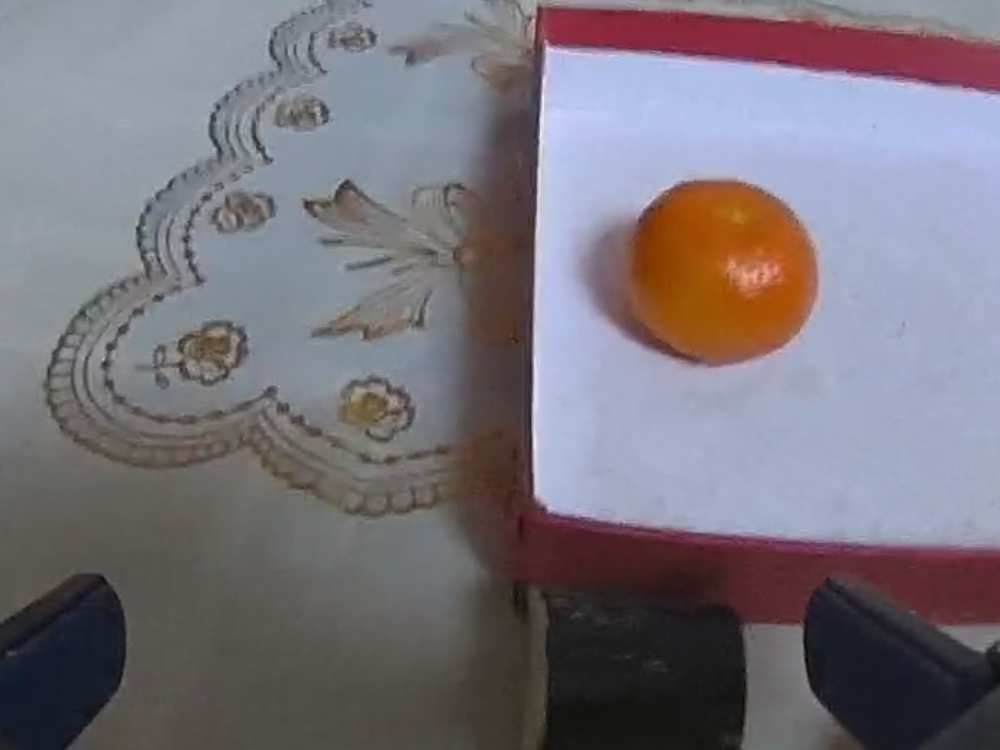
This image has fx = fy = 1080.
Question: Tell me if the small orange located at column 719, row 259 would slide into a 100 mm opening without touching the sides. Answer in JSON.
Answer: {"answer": true}

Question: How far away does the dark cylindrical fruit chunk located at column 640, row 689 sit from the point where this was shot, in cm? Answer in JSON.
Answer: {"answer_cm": 15.7}

